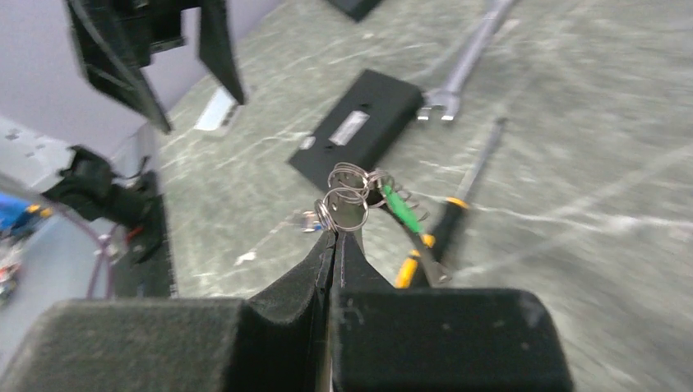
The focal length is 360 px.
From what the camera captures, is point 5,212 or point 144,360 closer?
point 144,360

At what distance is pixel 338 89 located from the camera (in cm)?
50.5

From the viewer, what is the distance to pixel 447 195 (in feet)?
1.120

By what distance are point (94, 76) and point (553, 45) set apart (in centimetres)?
42.2

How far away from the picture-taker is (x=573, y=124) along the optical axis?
307 mm

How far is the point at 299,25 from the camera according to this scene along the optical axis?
2.148ft

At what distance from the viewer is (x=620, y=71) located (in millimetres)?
307

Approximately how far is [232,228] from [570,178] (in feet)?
1.312

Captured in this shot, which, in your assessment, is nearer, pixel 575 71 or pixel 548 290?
pixel 548 290

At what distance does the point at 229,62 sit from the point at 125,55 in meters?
0.087

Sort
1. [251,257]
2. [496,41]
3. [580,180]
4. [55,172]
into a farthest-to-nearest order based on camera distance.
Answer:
1. [55,172]
2. [251,257]
3. [496,41]
4. [580,180]

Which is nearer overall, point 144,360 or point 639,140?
point 144,360

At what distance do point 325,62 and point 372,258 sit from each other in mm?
339

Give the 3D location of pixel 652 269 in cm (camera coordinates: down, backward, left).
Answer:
(5.0, -23.6, -20.8)

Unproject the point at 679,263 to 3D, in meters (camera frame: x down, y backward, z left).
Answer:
(0.045, -0.230, -0.221)

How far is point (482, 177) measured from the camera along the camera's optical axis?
33.1cm

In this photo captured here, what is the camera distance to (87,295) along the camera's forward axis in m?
0.606

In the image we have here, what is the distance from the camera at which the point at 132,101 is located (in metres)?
0.295

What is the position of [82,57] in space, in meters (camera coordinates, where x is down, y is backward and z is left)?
(-0.107, -0.277, 0.204)

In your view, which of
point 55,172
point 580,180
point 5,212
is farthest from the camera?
point 5,212

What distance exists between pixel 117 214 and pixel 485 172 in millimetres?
557

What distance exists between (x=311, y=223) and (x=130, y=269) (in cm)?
35.1

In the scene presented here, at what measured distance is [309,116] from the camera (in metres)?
0.513
